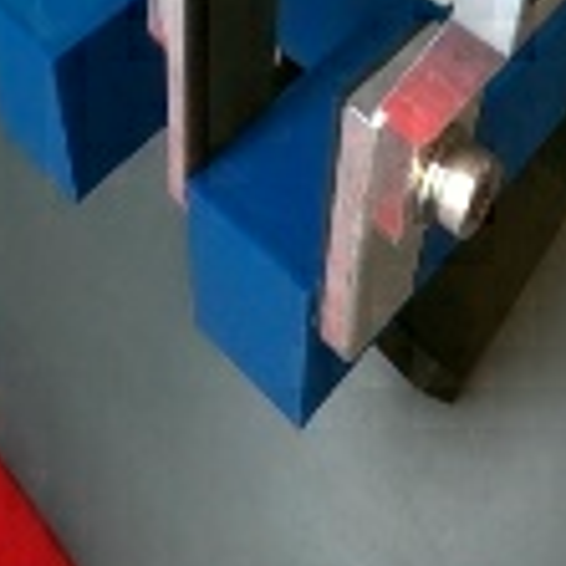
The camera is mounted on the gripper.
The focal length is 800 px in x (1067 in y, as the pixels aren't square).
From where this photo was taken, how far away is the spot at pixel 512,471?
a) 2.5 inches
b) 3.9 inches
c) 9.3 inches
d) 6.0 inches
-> c
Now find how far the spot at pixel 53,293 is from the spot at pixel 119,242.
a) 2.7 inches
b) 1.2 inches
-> b
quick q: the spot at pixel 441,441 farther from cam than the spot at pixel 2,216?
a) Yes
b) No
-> b
